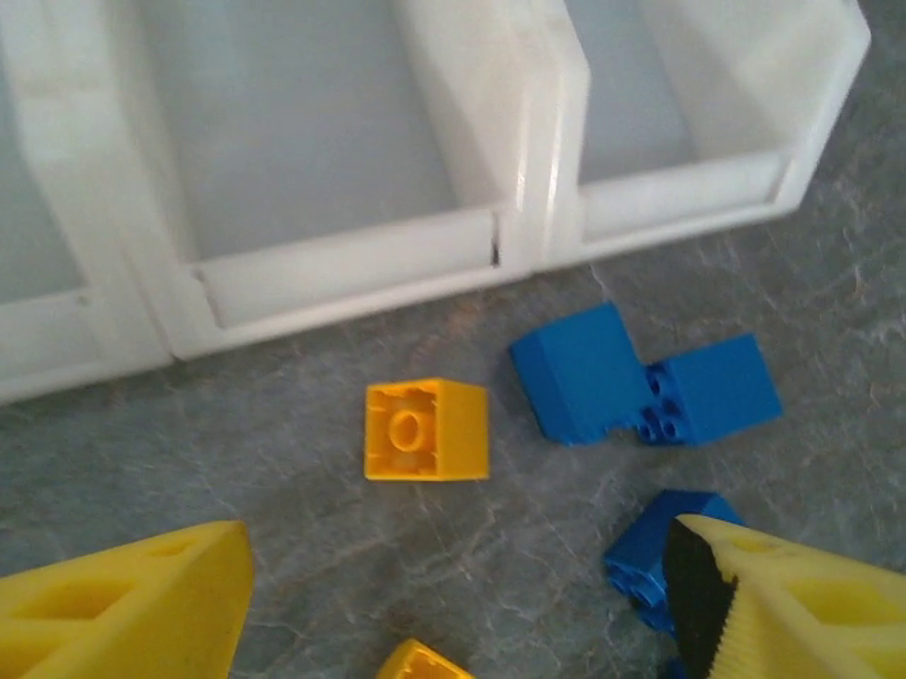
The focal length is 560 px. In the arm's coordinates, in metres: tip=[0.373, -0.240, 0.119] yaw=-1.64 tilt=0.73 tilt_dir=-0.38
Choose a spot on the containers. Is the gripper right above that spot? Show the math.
Containers: at (356, 260)
Where the gripper would land: (377, 509)
Error right in the picture ≈ -0.013 m
Error up in the picture ≈ 0.074 m
Picture right, in the arm's axes = (cos(yaw), sin(yaw)) = (cos(-1.64), sin(-1.64)) = (-0.069, -0.998)
Picture up, in the arm's axes = (-sin(yaw), cos(yaw)) = (0.998, -0.069)
Move = error right × picture right + error up × picture up = -0.013 × (-0.069, -0.998) + 0.074 × (0.998, -0.069) = (0.075, 0.008) m
Target = tip + move = (0.373, -0.240) + (0.075, 0.008) = (0.448, -0.232) m
Length of the move = √(0.075² + 0.008²) = 0.075 m
Lined up (within 0.02 m)? 0.075 ≥ 0.02, so no
